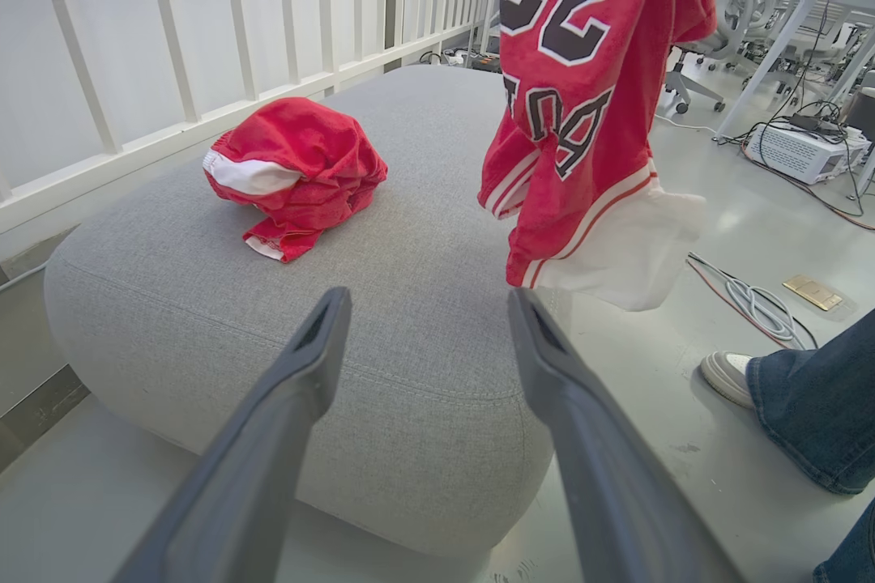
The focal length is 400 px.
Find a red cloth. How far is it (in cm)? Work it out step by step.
Position in the image: (313, 171)
Opposite edges: (253, 114), (333, 226)
Size in the image = sqrt((333 - 253)**2 + (226 - 114)**2) = 138 px
Actual size ~ 11.2 cm
Depth = focal length * actual size / size in the image = 400 * 11.2 / 138 = 32.5 cm
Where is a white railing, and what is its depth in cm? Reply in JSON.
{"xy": [432, 21], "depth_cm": 197.2}
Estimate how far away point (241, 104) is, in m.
0.977
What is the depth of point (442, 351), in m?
0.307
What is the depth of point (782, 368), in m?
0.622
